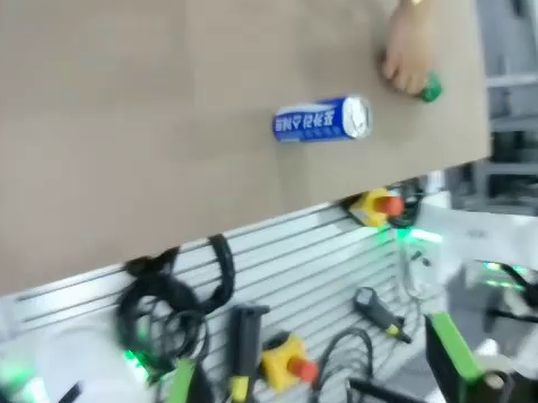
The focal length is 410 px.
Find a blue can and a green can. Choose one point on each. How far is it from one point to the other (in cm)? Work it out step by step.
Blue can: at (322, 120), depth ≈ 46.7 cm
Green can: at (428, 89), depth ≈ 70.5 cm
Difference in the image plane ≈ 24.0 cm
Depth difference = 70.5 − 46.7 = 23.8 cm
Straight-line distance = √(difference in the image plane² + depth difference²) = √(24.0² + 23.8²) = 33.8 cm
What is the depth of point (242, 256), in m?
0.67
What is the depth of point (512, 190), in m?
2.48
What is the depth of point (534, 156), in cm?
239.1
